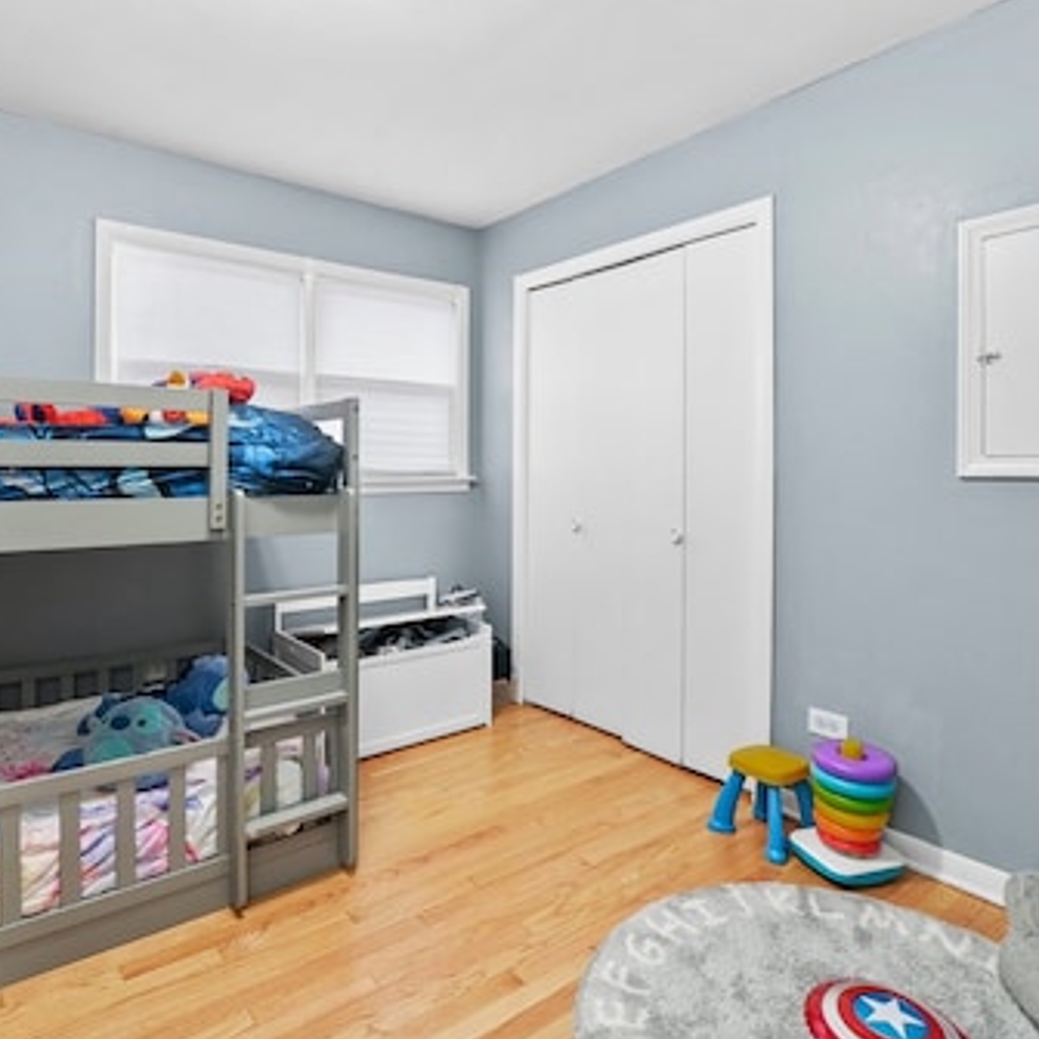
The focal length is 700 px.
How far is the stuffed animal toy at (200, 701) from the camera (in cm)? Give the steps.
Edge pixels: (200, 655), (200, 737)
True size ≈ 27.7 cm
Size in pixels = 737 − 655 = 82 px
Distance = focal length × true size ÷ size in pixels = 700 × 27.7 ÷ 82 = 236.5 cm
